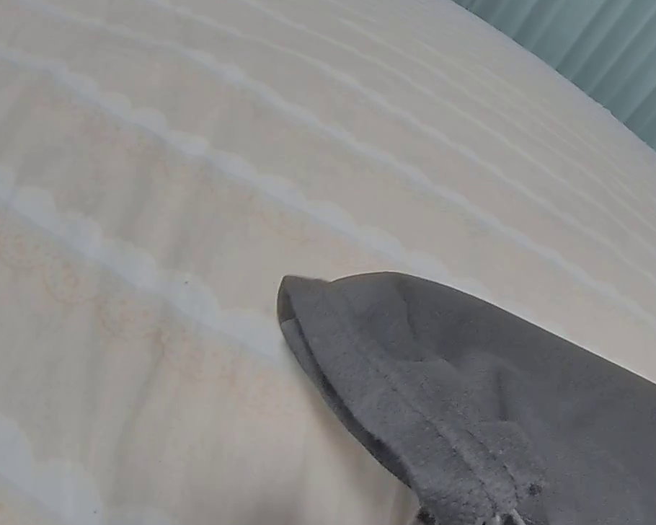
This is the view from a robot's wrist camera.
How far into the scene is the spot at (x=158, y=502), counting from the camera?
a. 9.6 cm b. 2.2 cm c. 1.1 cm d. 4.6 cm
a.
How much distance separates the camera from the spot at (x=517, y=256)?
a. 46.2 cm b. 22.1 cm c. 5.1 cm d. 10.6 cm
b.
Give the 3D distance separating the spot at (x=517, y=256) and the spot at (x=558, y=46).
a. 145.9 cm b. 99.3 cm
a.
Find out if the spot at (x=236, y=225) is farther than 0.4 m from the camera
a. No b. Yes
a.
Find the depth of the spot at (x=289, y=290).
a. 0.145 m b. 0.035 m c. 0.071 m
a.
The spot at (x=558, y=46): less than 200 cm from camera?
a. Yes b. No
a.
